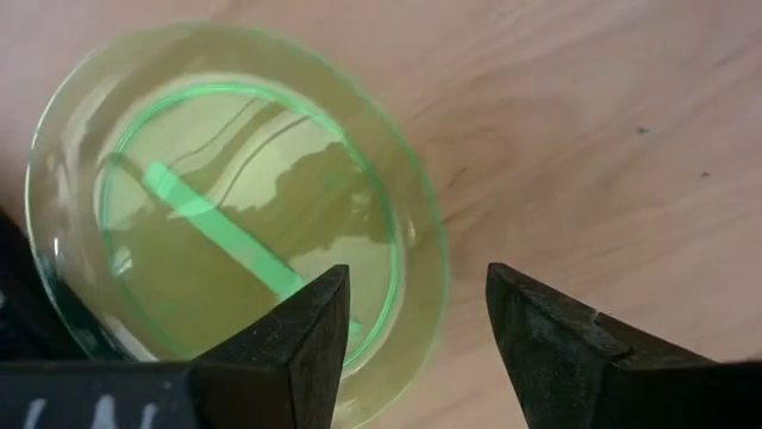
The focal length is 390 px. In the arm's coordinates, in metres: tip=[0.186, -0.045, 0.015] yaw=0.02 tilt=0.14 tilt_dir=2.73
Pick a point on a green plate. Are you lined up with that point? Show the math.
Green plate: pixel (232, 215)
Going straight down, the gripper lands at: (423, 248)
Error right in the image ≈ -0.072 m
Error up in the image ≈ 0.010 m
Image right, in the arm's axes = (cos(yaw), sin(yaw)) = (cos(0.02), sin(0.02)) = (1.000, 0.020)
Image up, in the arm's axes = (-sin(yaw), cos(yaw)) = (-0.020, 1.000)
Move = error right × image right + error up × image up = -0.072 × (1.000, 0.020) + 0.010 × (-0.020, 1.000) = (-0.072, 0.009) m
New position = tip + move = (0.186, -0.045) + (-0.072, 0.009) = (0.114, -0.036) m
Length of the move = √((-0.072)² + 0.009²) = 0.073 m
Lined up (within 0.02 m)? 0.073 ≥ 0.02, so no
